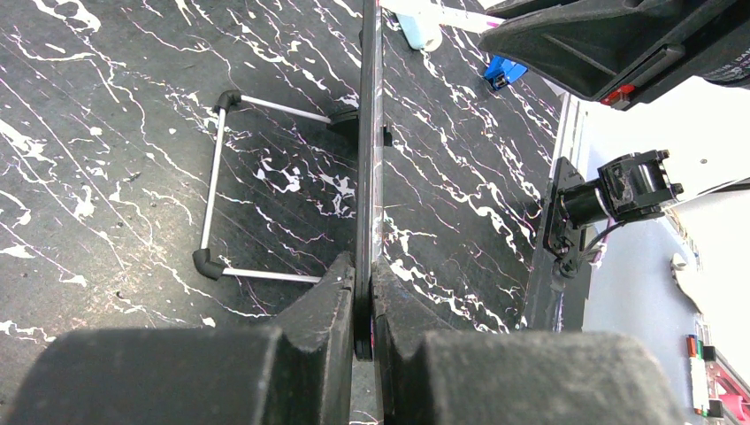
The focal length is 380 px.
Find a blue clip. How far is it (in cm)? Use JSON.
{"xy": [503, 73], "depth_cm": 57.0}
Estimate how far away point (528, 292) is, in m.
0.486
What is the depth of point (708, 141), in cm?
44.8
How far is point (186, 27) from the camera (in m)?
0.320
